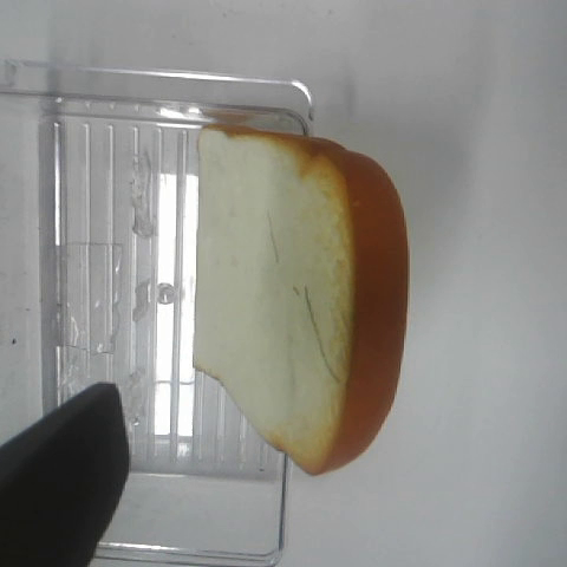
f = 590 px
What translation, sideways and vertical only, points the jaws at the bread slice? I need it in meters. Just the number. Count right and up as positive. -0.010, 0.006
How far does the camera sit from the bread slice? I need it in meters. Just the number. 0.177
